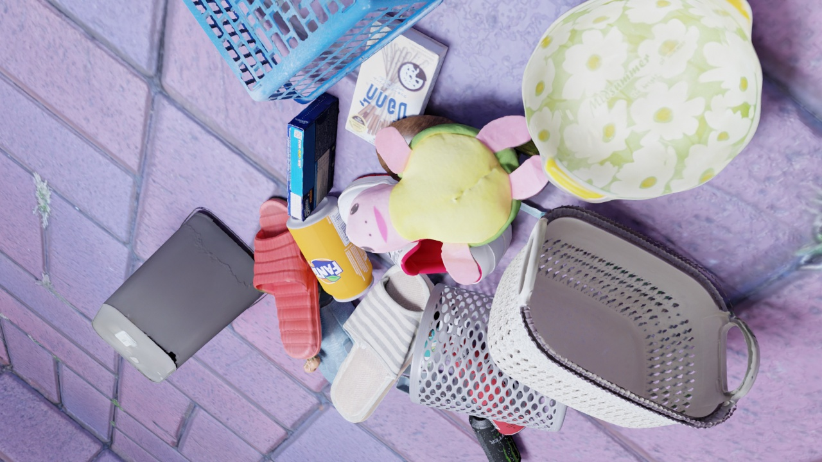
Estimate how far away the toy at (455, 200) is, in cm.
62.8
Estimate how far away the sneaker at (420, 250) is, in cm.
72.9
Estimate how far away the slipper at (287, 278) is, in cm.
87.5
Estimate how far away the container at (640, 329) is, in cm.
60.7
